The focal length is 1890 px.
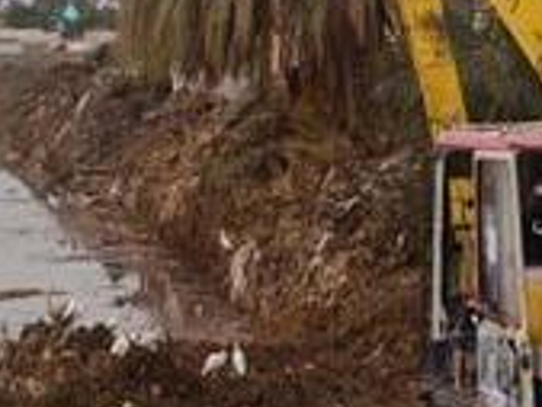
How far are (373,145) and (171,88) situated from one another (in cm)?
1649

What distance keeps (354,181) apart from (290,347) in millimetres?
4508

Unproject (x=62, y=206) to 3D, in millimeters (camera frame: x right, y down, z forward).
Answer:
(-3821, 65, 34745)

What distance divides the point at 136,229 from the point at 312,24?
9097 millimetres

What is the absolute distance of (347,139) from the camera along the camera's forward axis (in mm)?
22844

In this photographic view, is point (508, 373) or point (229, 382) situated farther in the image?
point (229, 382)

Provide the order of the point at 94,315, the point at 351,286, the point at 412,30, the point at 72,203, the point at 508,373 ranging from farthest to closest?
the point at 72,203, the point at 94,315, the point at 351,286, the point at 412,30, the point at 508,373

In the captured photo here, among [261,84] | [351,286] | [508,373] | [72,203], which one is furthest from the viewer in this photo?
[72,203]

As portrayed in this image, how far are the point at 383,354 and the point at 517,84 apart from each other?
263 centimetres

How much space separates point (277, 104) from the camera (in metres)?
25.3

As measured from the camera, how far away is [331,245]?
1853 centimetres

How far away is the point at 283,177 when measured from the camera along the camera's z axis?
2296 cm

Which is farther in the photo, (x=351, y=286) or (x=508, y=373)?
(x=351, y=286)

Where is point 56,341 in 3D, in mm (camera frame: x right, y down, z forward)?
(-1805, 1166, 15926)

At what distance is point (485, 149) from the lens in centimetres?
881

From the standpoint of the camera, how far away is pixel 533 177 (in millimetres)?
8579

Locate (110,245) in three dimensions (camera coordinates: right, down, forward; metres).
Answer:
(-2.36, 0.62, 27.93)

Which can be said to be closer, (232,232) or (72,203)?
(232,232)

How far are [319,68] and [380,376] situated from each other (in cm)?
914

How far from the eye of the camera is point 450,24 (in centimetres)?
1657

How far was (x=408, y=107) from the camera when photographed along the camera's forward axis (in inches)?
729

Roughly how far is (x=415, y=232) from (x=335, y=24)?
5015 mm

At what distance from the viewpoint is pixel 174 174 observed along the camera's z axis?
29575mm
